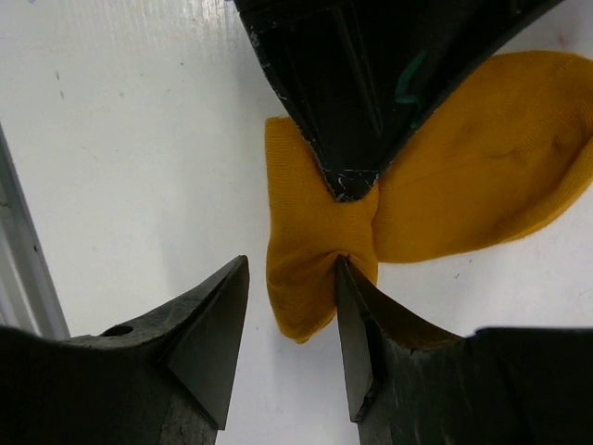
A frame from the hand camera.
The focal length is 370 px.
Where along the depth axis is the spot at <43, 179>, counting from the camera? Around 177 millimeters
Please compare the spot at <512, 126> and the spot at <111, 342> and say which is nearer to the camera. The spot at <111, 342>
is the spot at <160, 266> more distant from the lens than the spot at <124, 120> Yes
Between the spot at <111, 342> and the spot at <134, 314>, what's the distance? Around 154 millimeters
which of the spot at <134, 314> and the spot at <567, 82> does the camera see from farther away The spot at <134, 314>
